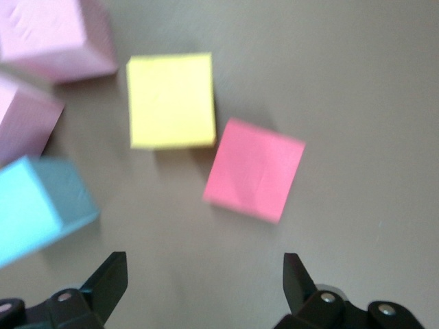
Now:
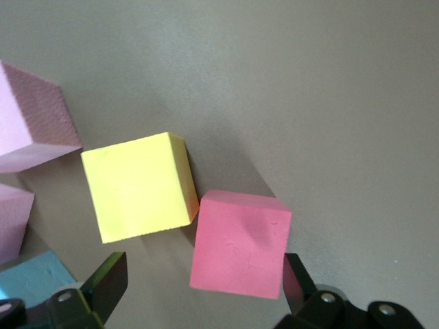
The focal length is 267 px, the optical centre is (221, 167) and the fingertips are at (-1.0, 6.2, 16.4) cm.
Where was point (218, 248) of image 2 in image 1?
[234, 167]
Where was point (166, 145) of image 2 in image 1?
[206, 66]
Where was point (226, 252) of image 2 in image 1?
[240, 172]
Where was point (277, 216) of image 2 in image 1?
[290, 149]
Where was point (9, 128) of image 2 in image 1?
[65, 27]
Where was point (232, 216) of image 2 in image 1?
[251, 143]
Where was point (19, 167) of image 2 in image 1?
[58, 75]
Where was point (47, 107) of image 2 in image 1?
[97, 23]
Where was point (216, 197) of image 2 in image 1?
[239, 124]
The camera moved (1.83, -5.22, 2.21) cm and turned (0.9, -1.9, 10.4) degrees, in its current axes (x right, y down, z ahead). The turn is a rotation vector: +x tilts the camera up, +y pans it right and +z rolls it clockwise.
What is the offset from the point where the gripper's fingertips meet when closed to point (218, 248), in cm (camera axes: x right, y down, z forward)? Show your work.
In image 1: (234, 167)
Lens distortion: small
Corrected for the turn = (234, 167) rotated by (-0.9, 1.9, -10.4) degrees = (243, 168)
Parallax in y = 168 - 248 = -80 px
Pixels from centre = 168 - 167 = 1 px
Depth = (focal length × move down - pixels from centre × move ahead) / parallax = (267 × (-5.22) - 1 × 2.21) / (-80) = (-1393.74 - 2.21) / (-80) = -1395.95 / (-80) = 17.4 cm
Right of the camera = (x - centre x) × depth / focal length = (218 - 221) × 17.4 / 267 = -0.2 cm
Down from the camera = (y - centre y) × depth / focal length = (248 - 167) × 17.4 / 267 = 5.3 cm
Offset = (right, down, depth) - fingertips = (-0.2, 5.3, 17.4) - (-1.0, 6.2, 16.4) = (0.8, -0.9, 1.0) cm
Would the fingertips close on that exact spot? maybe
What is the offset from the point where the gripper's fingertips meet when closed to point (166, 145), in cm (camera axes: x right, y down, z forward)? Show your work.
In image 1: (206, 66)
Lens distortion: small
Corrected for the turn = (206, 66) rotated by (-0.9, 1.9, -10.4) degrees = (197, 75)
Parallax in y = 75 - 145 = -70 px
Pixels from centre = 75 - 167 = -92 px
Depth = (focal length × move down - pixels from centre × move ahead) / parallax = (267 × (-5.22) - (-92) × 2.21) / (-70) = (-1393.74 - (-203.32)) / (-70) = -1190.42 / (-70) = 17.0 cm
Right of the camera = (x - centre x) × depth / focal length = (166 - 221) × 17.0 / 267 = -3.5 cm
Down from the camera = (y - centre y) × depth / focal length = (145 - 167) × 17.0 / 267 = -1.4 cm
Offset = (right, down, depth) - fingertips = (-3.5, -1.4, 17.0) - (-1.0, 6.2, 16.4) = (-2.5, -7.6, 0.6) cm
Would the fingertips close on that exact spot? no
